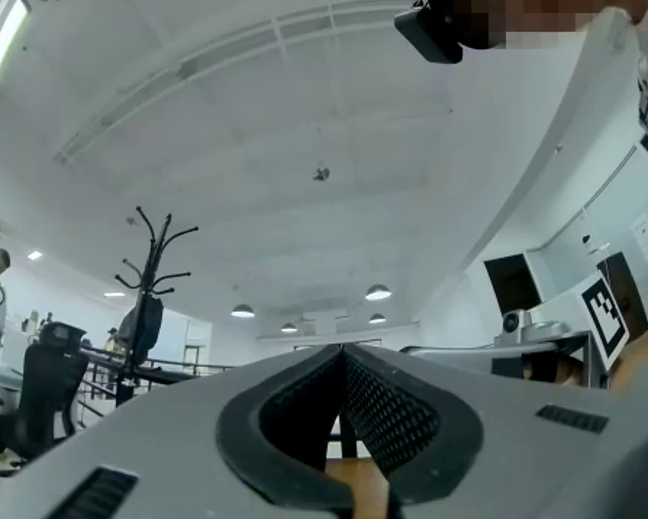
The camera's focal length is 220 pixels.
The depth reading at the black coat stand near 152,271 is ninety-four centimetres.
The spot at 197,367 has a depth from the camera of five hundred seventy-five centimetres.
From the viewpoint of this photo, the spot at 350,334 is eight hundred six centimetres away.
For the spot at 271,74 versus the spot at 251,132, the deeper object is the spot at 251,132.
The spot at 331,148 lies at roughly three hundred eighteen centimetres from the camera.
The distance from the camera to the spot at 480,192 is two hundred forty-one centimetres.
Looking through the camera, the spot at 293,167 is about three hundred forty-eight centimetres away.
